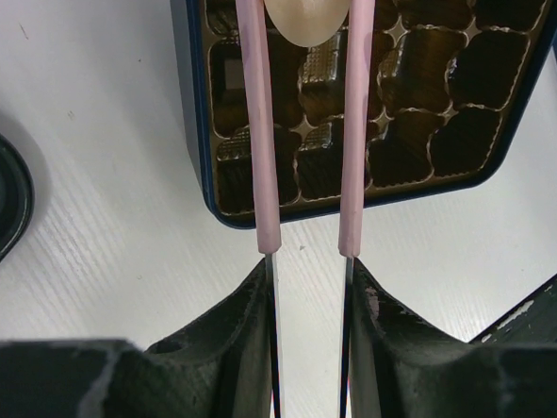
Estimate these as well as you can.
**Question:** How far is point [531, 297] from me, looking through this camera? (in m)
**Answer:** 0.352 metres.

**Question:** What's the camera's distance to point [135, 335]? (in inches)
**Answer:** 9.8 inches.

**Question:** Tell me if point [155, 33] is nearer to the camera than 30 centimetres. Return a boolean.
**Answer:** True

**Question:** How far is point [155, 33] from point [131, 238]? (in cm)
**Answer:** 11.6 centimetres.

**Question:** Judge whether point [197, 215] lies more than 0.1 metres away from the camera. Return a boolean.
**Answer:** True

